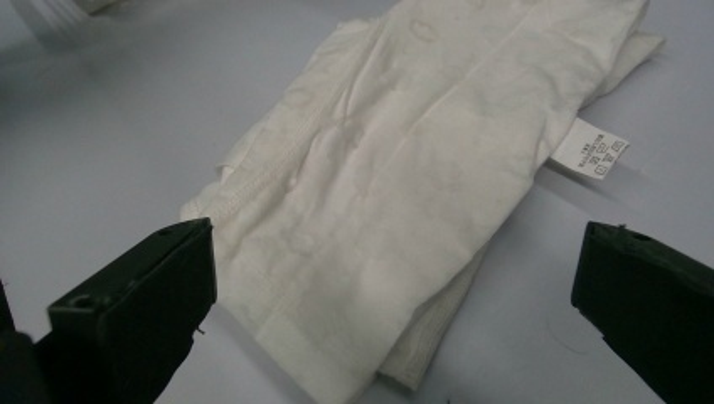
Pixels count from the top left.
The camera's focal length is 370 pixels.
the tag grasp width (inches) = 0.9
